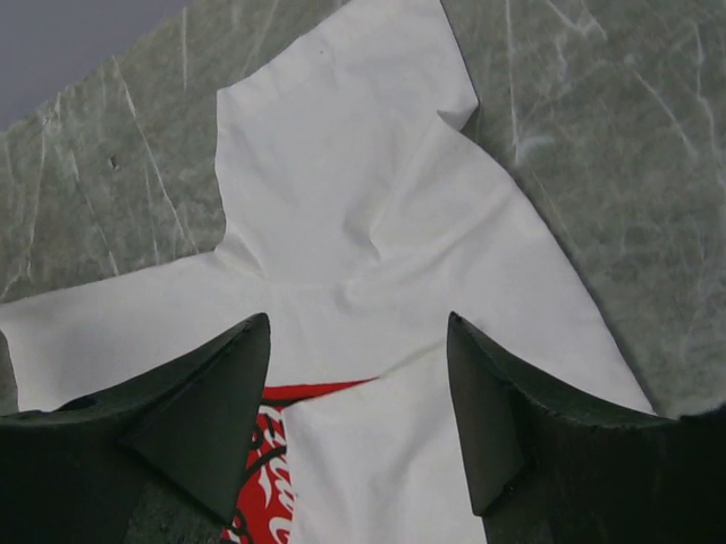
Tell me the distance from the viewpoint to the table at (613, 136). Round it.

roughly 25 cm

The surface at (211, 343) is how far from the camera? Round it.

roughly 11 cm

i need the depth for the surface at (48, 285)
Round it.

roughly 48 cm

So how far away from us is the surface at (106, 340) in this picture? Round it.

roughly 45 cm

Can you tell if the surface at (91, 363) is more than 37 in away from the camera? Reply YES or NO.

NO

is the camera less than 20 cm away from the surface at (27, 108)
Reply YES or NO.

NO

